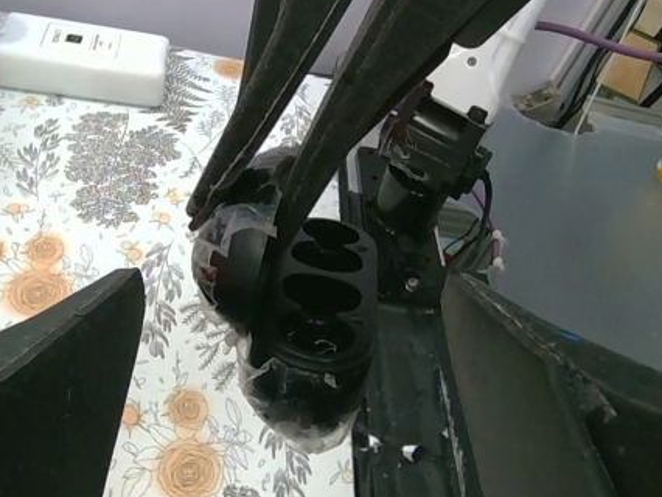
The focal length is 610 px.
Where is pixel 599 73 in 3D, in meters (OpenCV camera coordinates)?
(0.335, -0.219, 0.763)

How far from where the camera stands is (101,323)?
116mm

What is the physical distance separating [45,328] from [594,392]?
84mm

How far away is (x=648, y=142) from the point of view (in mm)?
840

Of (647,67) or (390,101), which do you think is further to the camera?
(647,67)

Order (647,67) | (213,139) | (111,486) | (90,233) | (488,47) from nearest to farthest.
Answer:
(111,486), (488,47), (90,233), (213,139), (647,67)

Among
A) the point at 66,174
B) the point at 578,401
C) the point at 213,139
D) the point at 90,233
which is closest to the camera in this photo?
the point at 578,401

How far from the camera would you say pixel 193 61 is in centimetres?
68.6

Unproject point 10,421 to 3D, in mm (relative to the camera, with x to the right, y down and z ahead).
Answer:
(-43, 23, 80)

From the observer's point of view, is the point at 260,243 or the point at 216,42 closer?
the point at 260,243

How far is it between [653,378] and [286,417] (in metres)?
0.059

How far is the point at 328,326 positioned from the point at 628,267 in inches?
24.04

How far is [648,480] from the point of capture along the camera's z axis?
0.217 ft

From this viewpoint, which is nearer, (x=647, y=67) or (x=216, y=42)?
(x=216, y=42)

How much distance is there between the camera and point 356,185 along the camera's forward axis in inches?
24.22

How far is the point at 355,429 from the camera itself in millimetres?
440

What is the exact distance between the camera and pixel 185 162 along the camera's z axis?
571mm

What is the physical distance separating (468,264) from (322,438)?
481mm

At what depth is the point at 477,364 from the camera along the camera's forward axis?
0.407 ft

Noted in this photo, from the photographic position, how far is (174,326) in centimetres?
45.0

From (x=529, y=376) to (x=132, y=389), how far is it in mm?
361

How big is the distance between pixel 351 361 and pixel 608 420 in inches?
1.86

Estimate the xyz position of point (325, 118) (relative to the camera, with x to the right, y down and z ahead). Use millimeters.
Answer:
(-1, -24, 111)
